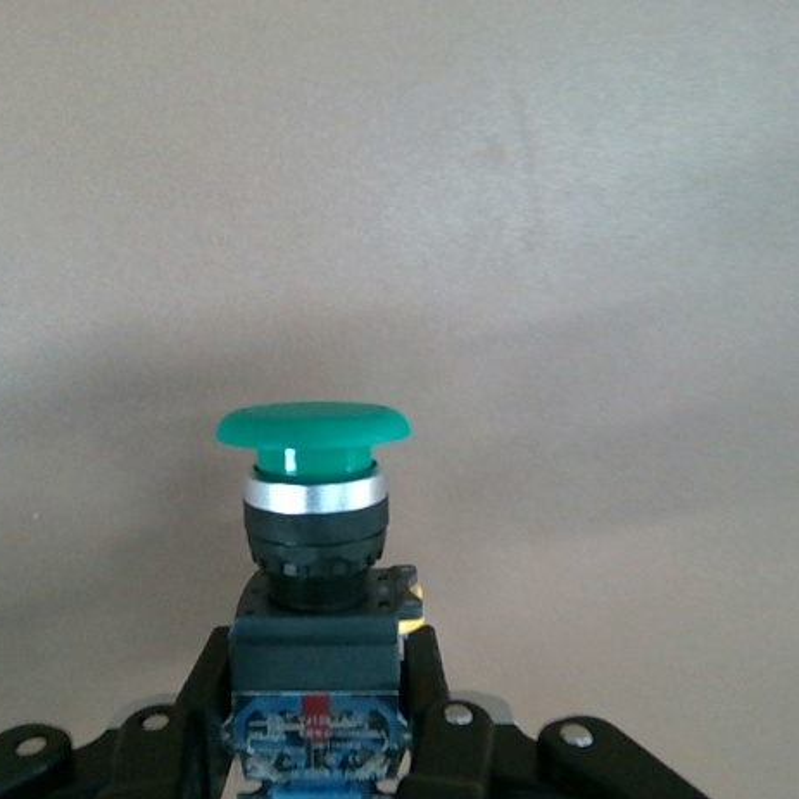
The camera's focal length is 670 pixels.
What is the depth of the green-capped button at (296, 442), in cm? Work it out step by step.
Actual size ≈ 3.4 cm
Endpoints: (223, 442), (387, 442)
Size in the image = 387 - 223 = 164 px
Distance from the camera = focal length × actual size / size in the image = 670 × 3.4 / 164 = 13.9 cm
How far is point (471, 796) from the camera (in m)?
0.089
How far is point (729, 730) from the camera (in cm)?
27.0
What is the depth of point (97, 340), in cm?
23.5
